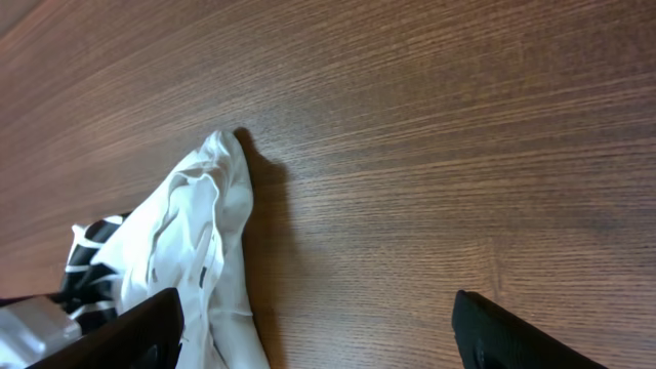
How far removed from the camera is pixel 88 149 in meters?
0.338

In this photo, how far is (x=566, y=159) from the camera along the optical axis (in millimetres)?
160

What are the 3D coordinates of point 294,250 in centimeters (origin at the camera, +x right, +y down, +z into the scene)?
(-2.2, 4.8, 23.8)

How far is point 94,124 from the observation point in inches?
12.91

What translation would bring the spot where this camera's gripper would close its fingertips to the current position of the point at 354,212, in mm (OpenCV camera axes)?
(19, -16, 119)

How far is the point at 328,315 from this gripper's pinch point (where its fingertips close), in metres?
0.149

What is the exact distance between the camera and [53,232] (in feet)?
1.286

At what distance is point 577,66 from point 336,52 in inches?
4.92

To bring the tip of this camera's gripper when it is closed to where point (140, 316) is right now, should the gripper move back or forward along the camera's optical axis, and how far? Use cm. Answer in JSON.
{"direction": "back", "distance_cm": 2.1}

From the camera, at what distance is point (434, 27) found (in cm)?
17.9

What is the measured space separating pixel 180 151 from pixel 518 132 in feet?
0.802

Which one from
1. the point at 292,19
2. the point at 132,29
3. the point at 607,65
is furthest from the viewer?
the point at 132,29

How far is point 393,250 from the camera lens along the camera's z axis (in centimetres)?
20.5

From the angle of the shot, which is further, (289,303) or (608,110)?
(289,303)

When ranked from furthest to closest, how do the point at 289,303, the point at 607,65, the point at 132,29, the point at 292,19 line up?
the point at 132,29 > the point at 289,303 > the point at 292,19 > the point at 607,65

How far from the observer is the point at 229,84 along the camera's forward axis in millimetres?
246

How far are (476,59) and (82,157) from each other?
376 millimetres

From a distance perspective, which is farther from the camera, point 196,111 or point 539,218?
point 196,111

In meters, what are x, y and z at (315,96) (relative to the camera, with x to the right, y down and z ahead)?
(-0.006, -0.056, 0.216)

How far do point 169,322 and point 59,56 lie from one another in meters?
0.383

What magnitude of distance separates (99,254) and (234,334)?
0.137m

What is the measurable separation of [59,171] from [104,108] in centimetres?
11.5

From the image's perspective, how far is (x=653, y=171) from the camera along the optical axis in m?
0.146

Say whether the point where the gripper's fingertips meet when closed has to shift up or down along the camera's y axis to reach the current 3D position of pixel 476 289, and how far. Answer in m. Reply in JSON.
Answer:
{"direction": "down", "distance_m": 0.025}

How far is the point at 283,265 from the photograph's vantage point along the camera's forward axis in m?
0.244

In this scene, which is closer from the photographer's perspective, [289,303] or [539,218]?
[539,218]

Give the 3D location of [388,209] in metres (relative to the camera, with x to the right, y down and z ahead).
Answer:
(0.039, 0.016, 0.203)
